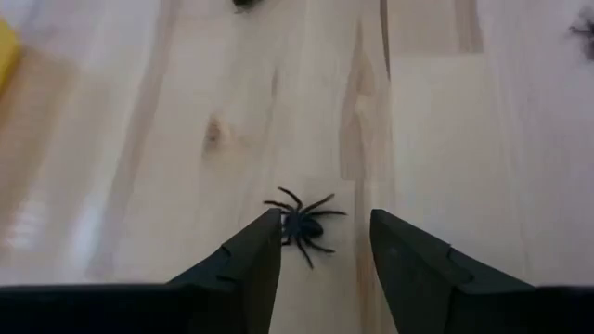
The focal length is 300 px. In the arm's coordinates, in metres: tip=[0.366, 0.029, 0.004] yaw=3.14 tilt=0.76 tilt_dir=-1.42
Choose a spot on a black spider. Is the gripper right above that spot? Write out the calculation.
Black spider: at (302, 223)
Going straight down, the gripper lands at: (329, 229)
Gap right in the picture ≈ -0.011 m
Gap up in the picture ≈ 0.003 m
Picture right, in the arm's axes = (cos(yaw), sin(yaw)) = (cos(3.14), sin(3.14)) = (-1.000, 0.002)
Picture up, in the arm's axes = (-sin(yaw), cos(yaw)) = (-0.002, -1.000)
Move = gap right × picture right + gap up × picture up = -0.011 × (-1.000, 0.002) + 0.003 × (-0.002, -1.000) = (0.011, -0.003) m
New position = tip + move = (0.366, 0.029) + (0.011, -0.003) = (0.377, 0.026) m
Length of the move = √(0.011² + (-0.003)²) = 0.011 m
Lined up (within 0.02 m)? 0.011 < 0.02, so yes
